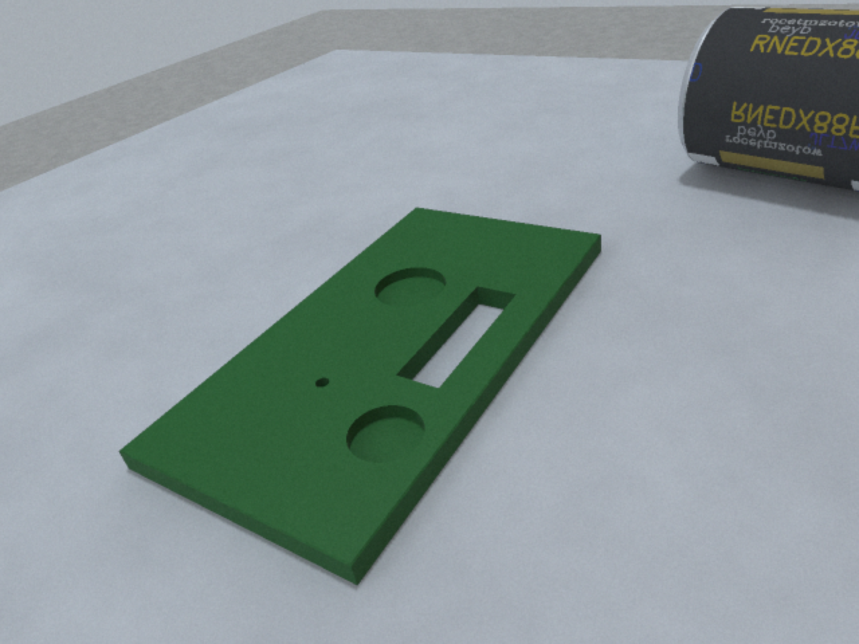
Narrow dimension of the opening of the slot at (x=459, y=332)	17 mm
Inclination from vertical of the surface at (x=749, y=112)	6 deg
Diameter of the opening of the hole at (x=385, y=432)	25 mm
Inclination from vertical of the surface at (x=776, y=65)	38 deg
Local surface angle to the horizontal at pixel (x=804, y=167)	57 deg
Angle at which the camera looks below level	35 deg
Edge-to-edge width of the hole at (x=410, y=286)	30 mm
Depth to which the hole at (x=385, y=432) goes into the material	5 mm
